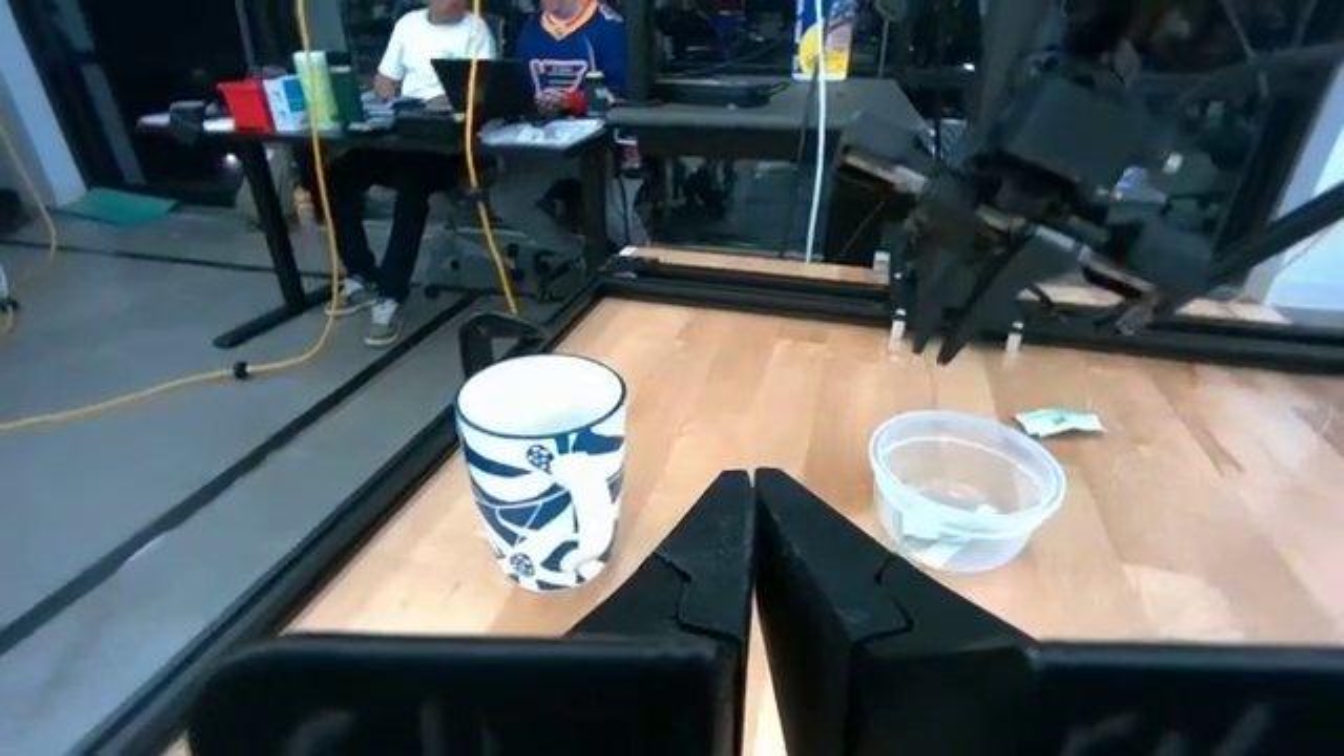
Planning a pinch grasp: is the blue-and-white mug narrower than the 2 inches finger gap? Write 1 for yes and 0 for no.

0

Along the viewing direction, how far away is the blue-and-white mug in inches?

approximately 14.2 inches

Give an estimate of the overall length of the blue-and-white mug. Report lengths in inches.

approximately 5.0 inches

